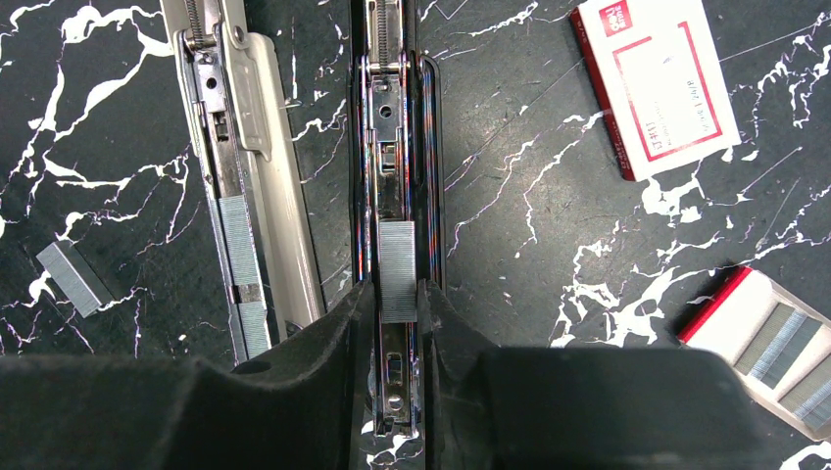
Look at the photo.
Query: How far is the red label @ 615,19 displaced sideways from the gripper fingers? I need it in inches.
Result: Looks like 3.1 inches to the right.
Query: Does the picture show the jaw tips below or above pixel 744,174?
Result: The jaw tips appear below pixel 744,174 in the picture.
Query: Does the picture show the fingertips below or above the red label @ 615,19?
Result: In the picture, the fingertips are below the red label @ 615,19.
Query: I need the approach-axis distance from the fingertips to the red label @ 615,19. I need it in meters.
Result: 0.073 meters forward.
